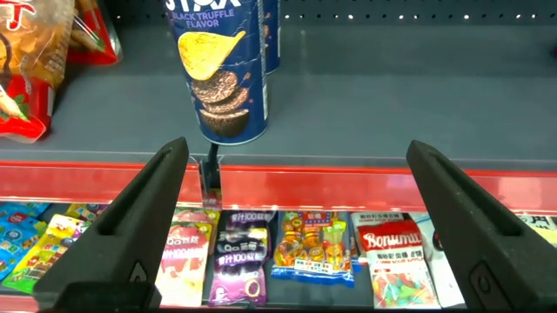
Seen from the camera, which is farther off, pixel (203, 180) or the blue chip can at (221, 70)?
Pixel (203, 180) sits farther back.
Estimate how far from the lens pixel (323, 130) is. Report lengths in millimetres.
About 272 mm from the camera.
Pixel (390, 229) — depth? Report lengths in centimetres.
Looks like 62.5 cm.
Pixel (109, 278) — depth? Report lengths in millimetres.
Estimated at 65 mm.
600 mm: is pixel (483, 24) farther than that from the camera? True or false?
False.
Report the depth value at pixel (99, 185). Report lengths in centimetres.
Depth: 26.6 cm.
